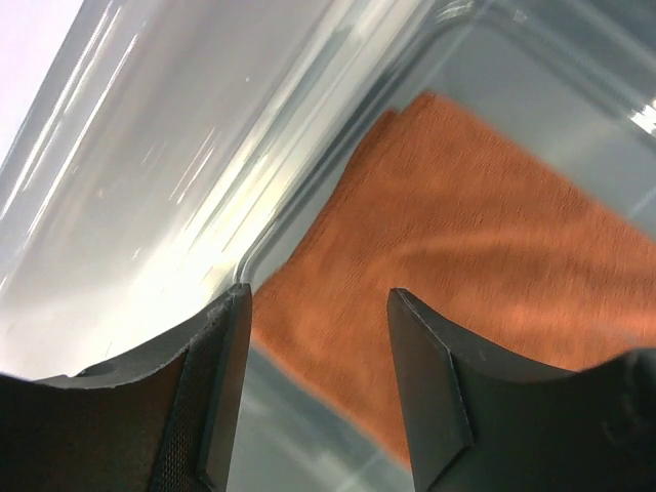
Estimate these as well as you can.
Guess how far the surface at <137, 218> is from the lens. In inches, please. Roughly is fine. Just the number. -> 7
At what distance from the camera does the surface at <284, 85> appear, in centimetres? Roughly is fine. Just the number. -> 17
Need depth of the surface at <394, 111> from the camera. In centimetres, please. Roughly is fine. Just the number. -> 17
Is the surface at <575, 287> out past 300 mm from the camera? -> Nope.
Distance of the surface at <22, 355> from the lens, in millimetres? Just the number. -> 182
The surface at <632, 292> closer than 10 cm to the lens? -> Nope.
